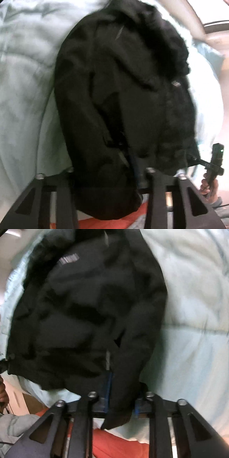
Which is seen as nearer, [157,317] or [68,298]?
[157,317]

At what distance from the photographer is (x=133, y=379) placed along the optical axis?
8.7 centimetres

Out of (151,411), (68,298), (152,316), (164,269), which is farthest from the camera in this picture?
(68,298)

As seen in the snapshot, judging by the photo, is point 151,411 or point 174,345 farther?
point 174,345

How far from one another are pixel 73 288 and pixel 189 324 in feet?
0.650

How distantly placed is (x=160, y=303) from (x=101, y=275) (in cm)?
11.5

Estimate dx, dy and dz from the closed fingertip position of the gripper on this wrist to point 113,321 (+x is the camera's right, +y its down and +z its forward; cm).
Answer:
(-0.8, -7.2, 3.2)

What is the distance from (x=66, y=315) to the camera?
0.179 metres

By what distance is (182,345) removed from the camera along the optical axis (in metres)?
0.118

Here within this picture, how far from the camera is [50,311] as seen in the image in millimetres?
192

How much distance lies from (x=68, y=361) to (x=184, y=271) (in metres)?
0.237

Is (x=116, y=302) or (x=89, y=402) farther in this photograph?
(x=116, y=302)

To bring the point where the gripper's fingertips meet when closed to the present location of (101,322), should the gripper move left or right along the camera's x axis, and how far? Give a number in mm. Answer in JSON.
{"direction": "left", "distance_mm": 28}

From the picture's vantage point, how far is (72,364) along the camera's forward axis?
178 millimetres

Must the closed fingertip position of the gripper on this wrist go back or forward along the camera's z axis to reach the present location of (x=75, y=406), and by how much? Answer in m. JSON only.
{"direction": "back", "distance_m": 0.060}

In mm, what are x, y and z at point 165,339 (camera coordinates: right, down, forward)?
(65, -6, 127)

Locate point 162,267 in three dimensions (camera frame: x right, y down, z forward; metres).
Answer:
(0.070, -0.114, 0.122)

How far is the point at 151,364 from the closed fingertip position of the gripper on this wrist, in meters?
0.044

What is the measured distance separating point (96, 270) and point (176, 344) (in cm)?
17.4

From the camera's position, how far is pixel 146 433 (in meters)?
0.133

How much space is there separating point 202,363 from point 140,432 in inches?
5.89

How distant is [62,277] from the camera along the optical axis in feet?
0.595

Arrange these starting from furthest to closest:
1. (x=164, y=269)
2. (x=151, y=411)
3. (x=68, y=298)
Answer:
(x=68, y=298), (x=164, y=269), (x=151, y=411)

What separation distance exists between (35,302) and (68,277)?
117mm

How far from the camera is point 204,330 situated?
10.4 centimetres

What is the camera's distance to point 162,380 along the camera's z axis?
12.7 cm

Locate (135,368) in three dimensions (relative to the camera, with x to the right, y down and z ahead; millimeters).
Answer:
(17, 21, 89)
